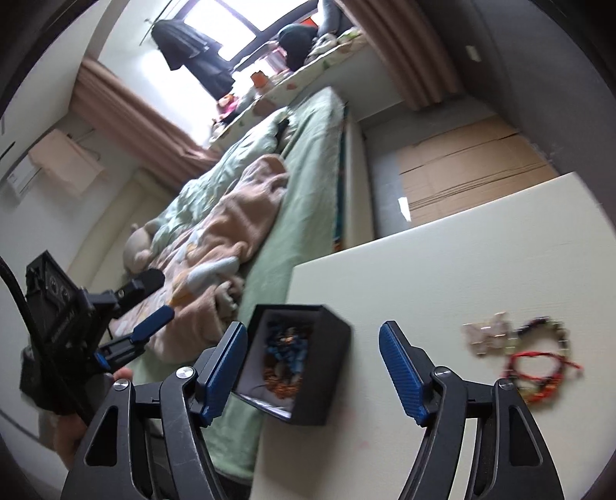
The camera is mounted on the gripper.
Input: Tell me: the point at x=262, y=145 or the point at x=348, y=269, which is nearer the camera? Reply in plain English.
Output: Should be the point at x=348, y=269.
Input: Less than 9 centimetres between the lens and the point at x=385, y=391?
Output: no
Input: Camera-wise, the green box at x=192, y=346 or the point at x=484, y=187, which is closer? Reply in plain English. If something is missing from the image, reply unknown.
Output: unknown
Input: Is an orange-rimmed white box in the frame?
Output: no
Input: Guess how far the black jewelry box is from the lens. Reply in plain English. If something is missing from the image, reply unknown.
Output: I'd say 21 centimetres.
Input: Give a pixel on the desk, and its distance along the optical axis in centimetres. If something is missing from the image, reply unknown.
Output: x=443, y=269, 22 centimetres
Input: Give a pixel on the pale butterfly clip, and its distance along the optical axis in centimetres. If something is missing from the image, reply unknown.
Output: x=486, y=334, 16 centimetres
